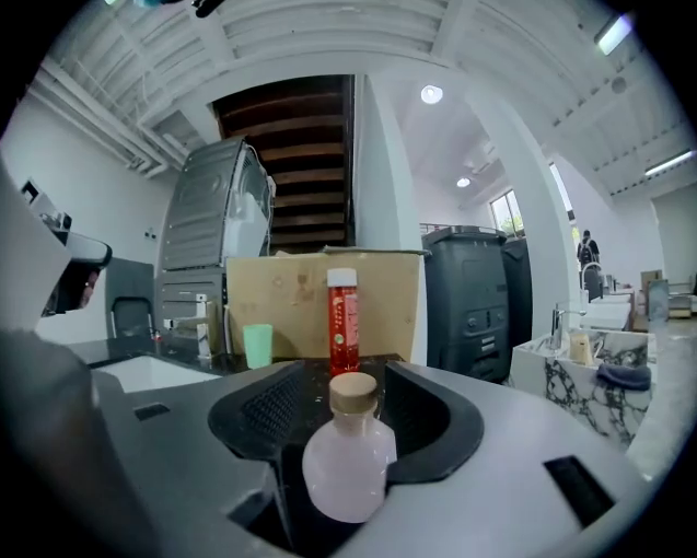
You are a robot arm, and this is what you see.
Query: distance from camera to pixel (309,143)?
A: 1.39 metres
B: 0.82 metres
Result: A
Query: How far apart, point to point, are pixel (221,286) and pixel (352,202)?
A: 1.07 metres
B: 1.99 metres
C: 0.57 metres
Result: B
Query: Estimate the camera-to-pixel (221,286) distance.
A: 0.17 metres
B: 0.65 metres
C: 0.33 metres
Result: B
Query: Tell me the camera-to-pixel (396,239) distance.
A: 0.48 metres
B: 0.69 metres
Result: B
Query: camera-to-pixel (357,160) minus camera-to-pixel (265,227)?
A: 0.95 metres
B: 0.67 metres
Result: B
